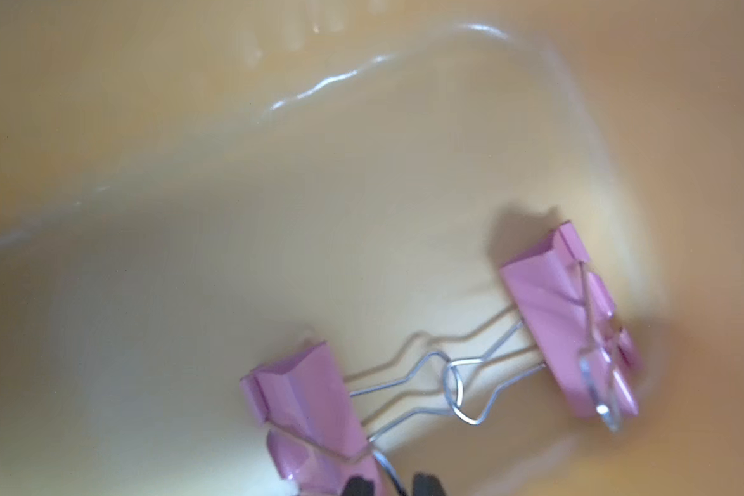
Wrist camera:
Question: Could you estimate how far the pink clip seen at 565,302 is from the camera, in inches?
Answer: About 5.4 in.

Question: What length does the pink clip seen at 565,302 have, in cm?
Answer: Looks like 5.7 cm.

